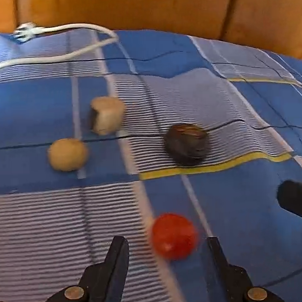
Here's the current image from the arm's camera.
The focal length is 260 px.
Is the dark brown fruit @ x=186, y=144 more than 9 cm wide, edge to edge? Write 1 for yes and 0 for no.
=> 0
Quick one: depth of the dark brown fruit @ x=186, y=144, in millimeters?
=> 208 mm
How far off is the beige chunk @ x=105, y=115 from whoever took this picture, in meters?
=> 0.213 m
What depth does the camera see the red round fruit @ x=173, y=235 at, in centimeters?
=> 14.8 cm
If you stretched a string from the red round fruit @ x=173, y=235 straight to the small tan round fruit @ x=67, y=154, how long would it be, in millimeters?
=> 97 mm
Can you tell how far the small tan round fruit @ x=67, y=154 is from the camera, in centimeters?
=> 18.1 cm
